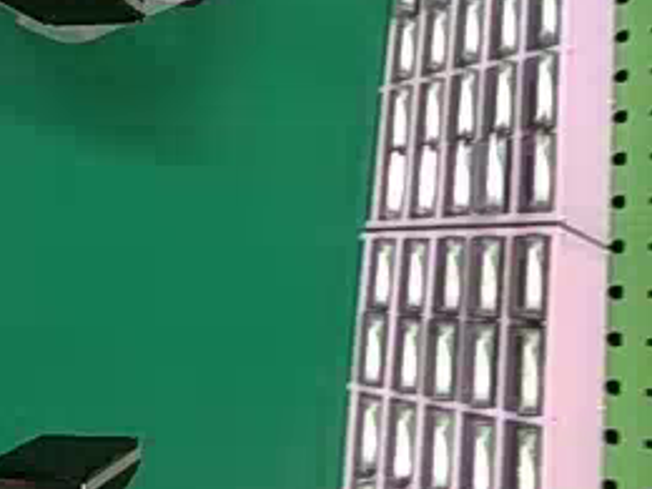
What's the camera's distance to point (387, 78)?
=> 61.9 centimetres.
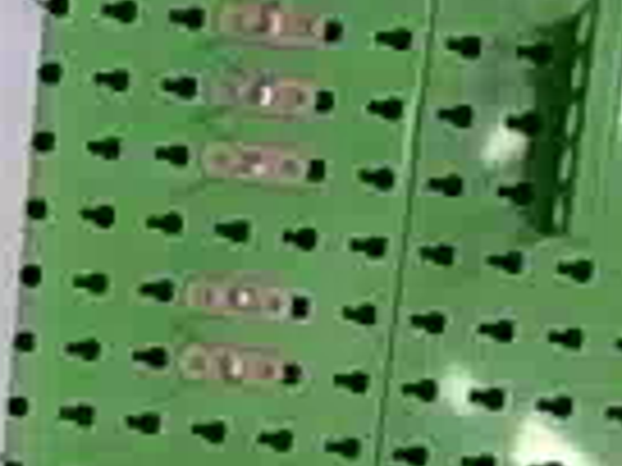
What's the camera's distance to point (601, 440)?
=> 73.2 centimetres.
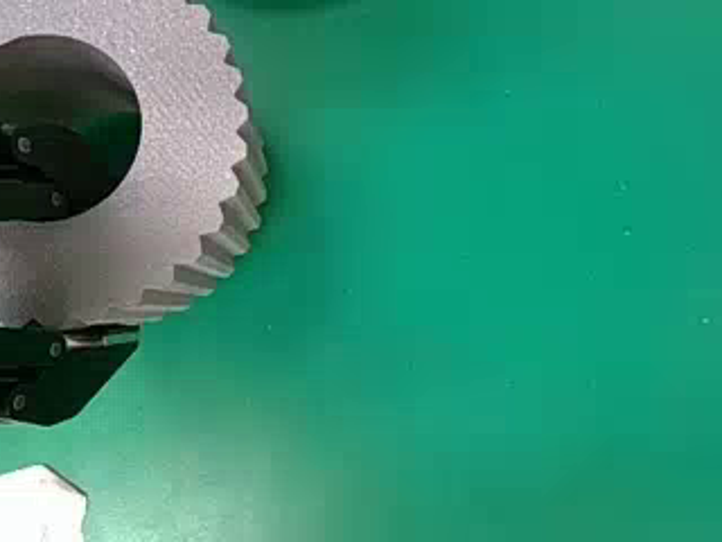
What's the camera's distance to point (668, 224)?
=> 24.9 centimetres.
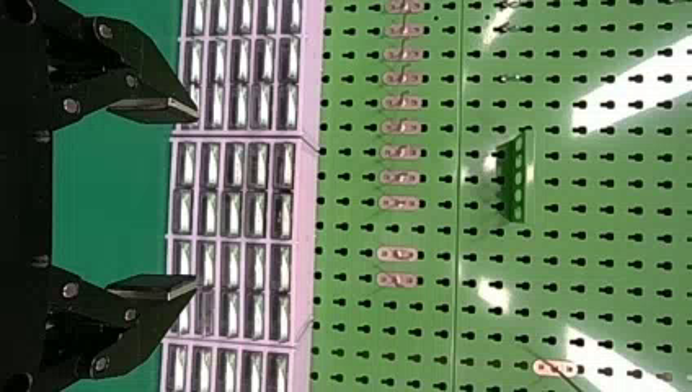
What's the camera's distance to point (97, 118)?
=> 43.6 centimetres.
